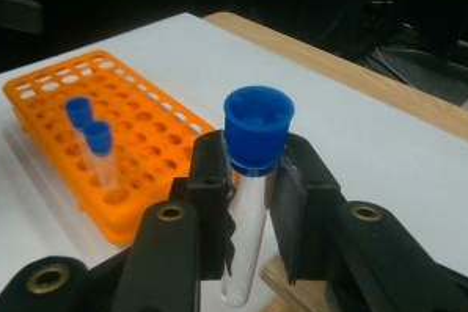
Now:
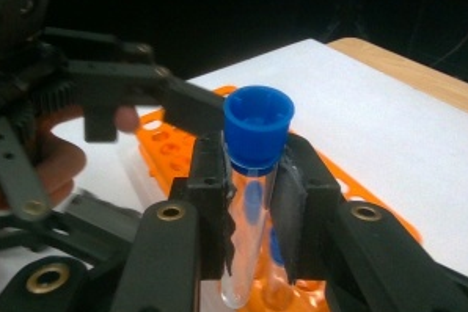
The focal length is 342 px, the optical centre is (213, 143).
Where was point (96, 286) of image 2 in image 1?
on the gripper
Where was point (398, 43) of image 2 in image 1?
[286, 23]
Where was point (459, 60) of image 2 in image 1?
[336, 37]
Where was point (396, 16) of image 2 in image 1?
out of view
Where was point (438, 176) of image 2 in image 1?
hidden
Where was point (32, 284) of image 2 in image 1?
on the gripper
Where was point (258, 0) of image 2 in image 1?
out of view
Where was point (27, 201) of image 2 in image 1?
out of view
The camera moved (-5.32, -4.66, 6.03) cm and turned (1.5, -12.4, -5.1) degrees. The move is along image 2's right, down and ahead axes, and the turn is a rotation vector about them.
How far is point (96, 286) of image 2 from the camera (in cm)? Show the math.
In image 1: it moves with the camera, so can't triangulate
Depth by eye ≈ 6.0 cm
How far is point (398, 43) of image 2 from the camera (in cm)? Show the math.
In image 1: (286, 23)
Lens distortion: small
Corrected for the turn = (286, 23) rotated by (-1.5, 12.4, 5.1) degrees = (378, 35)
Disparity in x = 378 - 398 = -20 px
Pixels from centre = 378 - 213 = 165 px
Depth = (focal length · move right - pixels from centre · move ahead) / disparity = (342 · (-5.32) - 165 · 6.03) / (-20) = (-1819.44 - 994.95) / (-20) = -2814.39 / (-20) = 140.7 cm
